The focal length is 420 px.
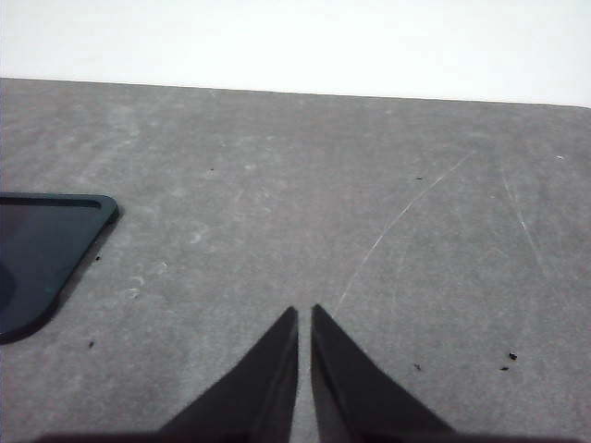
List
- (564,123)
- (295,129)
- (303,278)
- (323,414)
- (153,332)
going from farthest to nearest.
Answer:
(564,123) → (295,129) → (303,278) → (153,332) → (323,414)

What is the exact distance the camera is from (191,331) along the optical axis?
26.6 cm

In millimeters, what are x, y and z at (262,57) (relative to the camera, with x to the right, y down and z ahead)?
(-52, -258, 658)

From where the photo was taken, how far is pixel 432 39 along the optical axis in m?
0.632

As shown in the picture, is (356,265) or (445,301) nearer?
(445,301)

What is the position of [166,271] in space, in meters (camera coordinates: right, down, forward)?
(-0.096, 0.037, 0.313)

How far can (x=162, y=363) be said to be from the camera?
0.806 feet

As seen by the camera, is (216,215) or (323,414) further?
(216,215)

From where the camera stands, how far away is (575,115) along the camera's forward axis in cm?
66.3

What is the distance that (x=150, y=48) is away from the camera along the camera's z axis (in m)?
0.655

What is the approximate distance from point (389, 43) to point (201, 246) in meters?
0.473

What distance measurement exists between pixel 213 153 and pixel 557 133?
18.98 inches

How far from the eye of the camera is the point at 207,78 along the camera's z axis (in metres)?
0.676

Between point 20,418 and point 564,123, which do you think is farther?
point 564,123

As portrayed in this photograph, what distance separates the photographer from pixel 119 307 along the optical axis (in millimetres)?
281

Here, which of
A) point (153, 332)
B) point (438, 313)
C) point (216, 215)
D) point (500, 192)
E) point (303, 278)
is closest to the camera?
point (153, 332)

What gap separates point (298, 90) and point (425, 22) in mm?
215

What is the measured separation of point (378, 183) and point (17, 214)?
1.104 feet

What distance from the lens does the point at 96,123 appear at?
539 millimetres

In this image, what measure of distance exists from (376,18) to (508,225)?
0.393m

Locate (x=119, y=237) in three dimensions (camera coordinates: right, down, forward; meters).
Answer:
(-0.143, 0.013, 0.344)

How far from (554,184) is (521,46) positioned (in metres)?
0.291

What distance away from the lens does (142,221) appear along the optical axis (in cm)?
36.5
